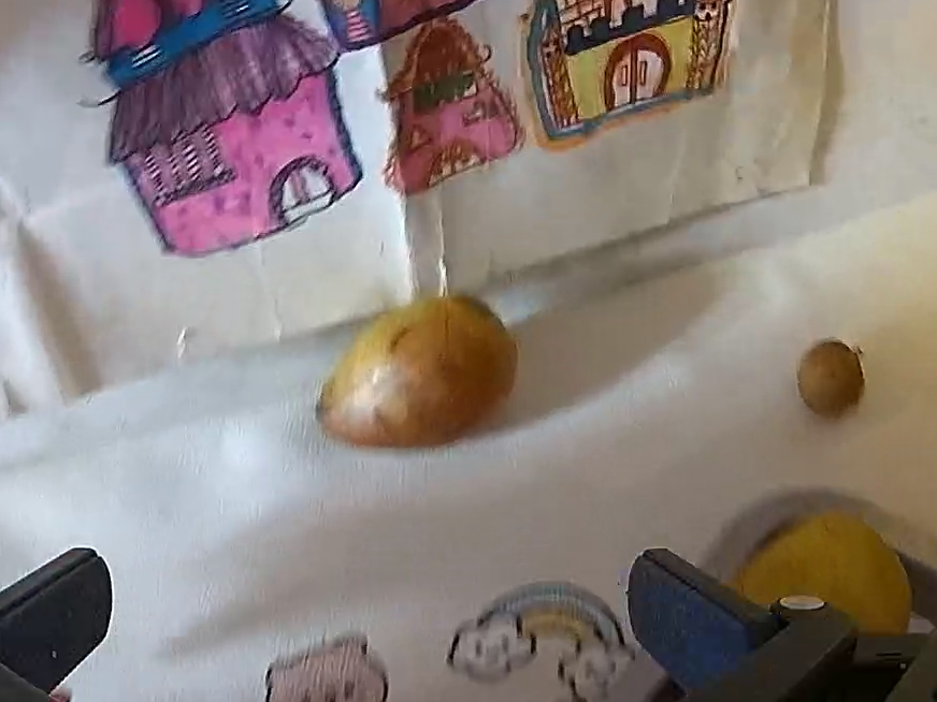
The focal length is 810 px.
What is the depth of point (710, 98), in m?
0.270
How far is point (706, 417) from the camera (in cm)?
27.7
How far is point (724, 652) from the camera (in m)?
0.089
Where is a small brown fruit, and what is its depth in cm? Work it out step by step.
Position in the image: (428, 366)
Opposite edges: (348, 442), (491, 311)
Size in the image = √((491 − 348)² + (442 − 311)²) = 194 px
Physical size ≈ 6.8 cm
Distance = focal length × physical size / size in the image = 810 × 6.8 / 194 = 28.4 cm
